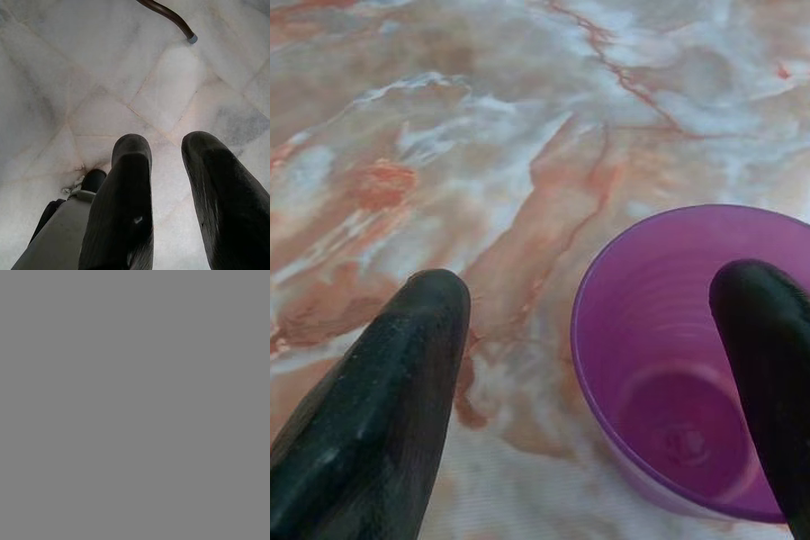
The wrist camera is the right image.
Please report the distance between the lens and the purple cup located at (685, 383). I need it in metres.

Roughly 0.166 m.

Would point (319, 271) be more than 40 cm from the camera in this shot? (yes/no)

no

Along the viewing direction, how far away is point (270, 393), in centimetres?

Point (270, 393) sits about 20.3 cm away.

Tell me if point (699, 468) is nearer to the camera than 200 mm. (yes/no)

yes

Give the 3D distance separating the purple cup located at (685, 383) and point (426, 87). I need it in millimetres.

I'd say 272 mm.

